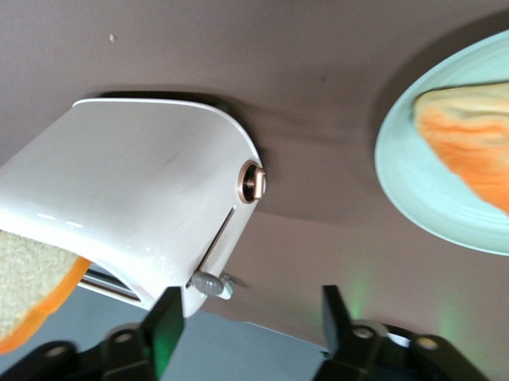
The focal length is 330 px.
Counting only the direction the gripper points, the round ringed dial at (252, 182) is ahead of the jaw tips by 146 millimetres.
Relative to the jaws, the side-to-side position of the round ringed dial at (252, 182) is 12 millimetres to the left.
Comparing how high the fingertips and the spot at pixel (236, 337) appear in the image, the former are higher.
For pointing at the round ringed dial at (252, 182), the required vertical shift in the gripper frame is up.
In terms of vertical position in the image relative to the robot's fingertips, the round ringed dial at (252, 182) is further up.
